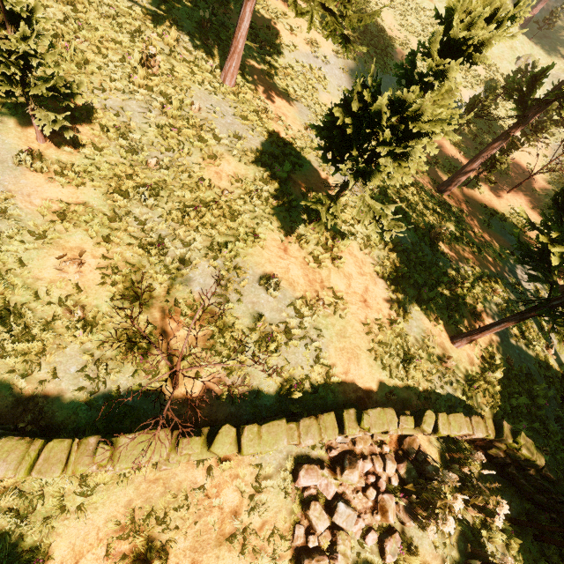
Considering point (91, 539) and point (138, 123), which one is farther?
point (138, 123)

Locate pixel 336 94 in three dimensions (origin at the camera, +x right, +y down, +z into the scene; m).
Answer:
(3.33, -11.52, 17.34)

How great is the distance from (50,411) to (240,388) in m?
3.29

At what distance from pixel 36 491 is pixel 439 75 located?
956 centimetres

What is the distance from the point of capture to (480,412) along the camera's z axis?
27.8 ft

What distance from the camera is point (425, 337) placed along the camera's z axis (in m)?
9.15

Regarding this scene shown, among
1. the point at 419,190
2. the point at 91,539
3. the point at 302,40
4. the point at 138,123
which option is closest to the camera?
the point at 91,539

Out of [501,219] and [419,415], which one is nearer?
[419,415]

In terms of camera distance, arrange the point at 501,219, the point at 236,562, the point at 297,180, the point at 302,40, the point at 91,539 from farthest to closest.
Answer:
the point at 501,219
the point at 302,40
the point at 297,180
the point at 236,562
the point at 91,539

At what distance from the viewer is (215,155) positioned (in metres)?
9.05

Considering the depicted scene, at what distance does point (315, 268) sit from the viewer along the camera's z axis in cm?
857

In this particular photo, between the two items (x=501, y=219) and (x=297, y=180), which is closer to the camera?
(x=297, y=180)

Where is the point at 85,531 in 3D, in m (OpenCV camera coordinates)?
(-3.08, 3.90, 4.41)

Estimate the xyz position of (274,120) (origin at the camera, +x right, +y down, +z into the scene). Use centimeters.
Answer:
(-31, -677, 1181)

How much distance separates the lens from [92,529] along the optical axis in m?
4.44

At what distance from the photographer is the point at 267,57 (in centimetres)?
1452

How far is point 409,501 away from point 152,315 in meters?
7.05

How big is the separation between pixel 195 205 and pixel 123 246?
2268 mm

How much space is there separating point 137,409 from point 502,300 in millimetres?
13962

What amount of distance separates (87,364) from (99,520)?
251 cm

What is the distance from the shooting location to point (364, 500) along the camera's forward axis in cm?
586

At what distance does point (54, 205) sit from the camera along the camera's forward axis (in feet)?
21.2

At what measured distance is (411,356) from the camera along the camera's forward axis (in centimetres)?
829
